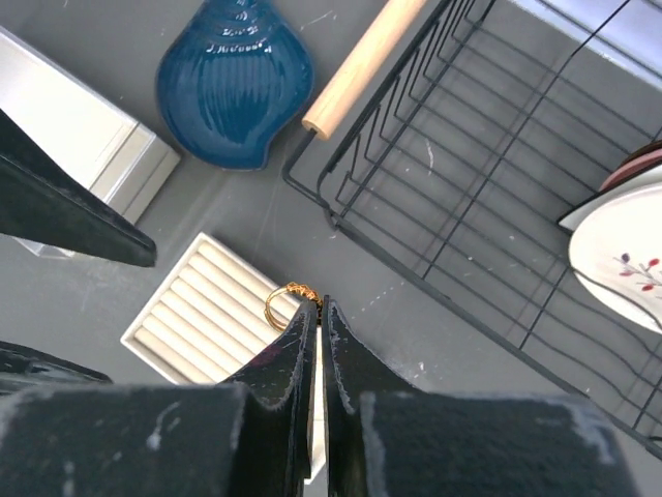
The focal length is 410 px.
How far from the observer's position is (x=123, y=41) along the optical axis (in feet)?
1.454

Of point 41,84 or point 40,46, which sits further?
point 40,46

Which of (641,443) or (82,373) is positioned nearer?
(82,373)

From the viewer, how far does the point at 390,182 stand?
1.405ft

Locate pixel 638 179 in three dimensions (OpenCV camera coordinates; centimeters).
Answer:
(23.6, -5.5, 30.8)

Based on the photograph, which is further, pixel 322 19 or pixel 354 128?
pixel 322 19

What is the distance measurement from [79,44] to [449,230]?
0.454m

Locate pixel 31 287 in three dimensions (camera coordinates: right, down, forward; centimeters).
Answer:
(-31.6, 3.7, 42.3)

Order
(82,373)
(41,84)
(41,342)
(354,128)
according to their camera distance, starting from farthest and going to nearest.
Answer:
(41,342)
(41,84)
(354,128)
(82,373)

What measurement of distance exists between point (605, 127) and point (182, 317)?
18.94 inches

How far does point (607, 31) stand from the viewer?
0.413 metres

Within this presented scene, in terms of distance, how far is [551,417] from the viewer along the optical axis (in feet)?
0.107

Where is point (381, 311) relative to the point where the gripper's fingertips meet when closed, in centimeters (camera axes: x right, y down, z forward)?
(5.6, 4.1, 26.9)

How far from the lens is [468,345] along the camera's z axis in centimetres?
41.4

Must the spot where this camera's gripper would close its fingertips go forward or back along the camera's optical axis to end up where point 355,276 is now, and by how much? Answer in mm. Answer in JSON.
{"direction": "forward", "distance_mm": 272}

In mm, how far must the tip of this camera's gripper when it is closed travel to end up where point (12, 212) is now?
110

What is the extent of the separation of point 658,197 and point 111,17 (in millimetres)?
556

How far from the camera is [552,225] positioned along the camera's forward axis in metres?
0.420

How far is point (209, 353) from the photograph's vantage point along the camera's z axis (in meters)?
0.402

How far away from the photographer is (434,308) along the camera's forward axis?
1.372 feet

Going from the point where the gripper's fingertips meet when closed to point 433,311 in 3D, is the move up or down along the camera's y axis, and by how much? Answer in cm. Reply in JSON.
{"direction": "down", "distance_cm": 4.1}

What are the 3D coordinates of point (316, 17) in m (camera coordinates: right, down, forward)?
(-0.016, -0.259, 0.443)

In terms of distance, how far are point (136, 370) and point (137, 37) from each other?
36.0 cm

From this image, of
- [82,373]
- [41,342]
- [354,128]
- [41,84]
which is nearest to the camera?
[82,373]

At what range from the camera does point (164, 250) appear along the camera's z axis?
42.5cm

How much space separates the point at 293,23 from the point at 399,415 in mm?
490

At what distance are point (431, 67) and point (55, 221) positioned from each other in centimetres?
41.0
